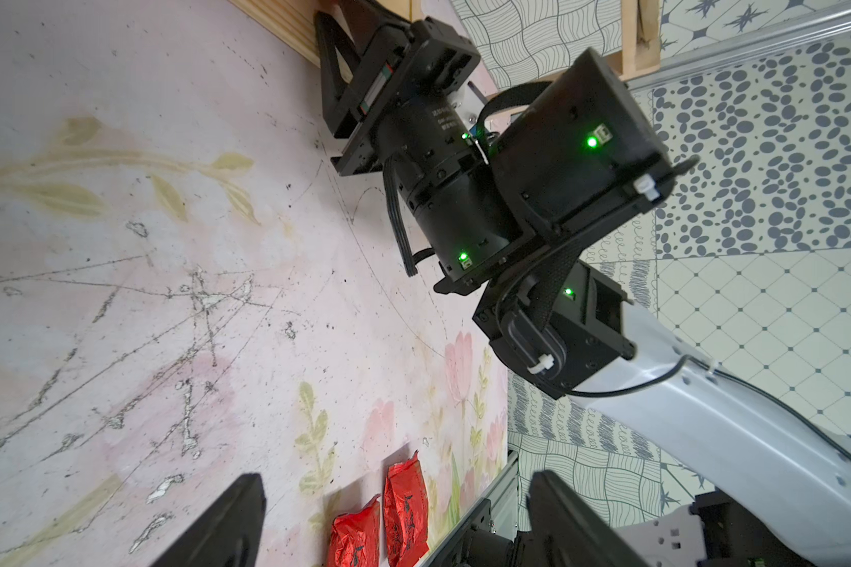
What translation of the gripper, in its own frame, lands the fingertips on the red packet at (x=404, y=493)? right by 0.9 centimetres, then down by 23.4 centimetres, then forward by 16.4 centimetres
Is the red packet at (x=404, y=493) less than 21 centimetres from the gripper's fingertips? no
